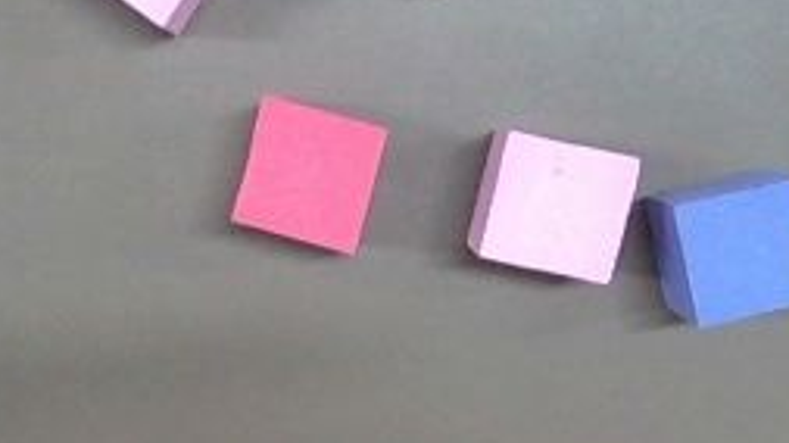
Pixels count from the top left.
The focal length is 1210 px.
Query: How wide is the pink block at (316, 160), so I know how far to open the claw?
[A] 2.9 cm
[B] 5.7 cm
[C] 11.3 cm
[D] 1.5 cm
Result: [B] 5.7 cm
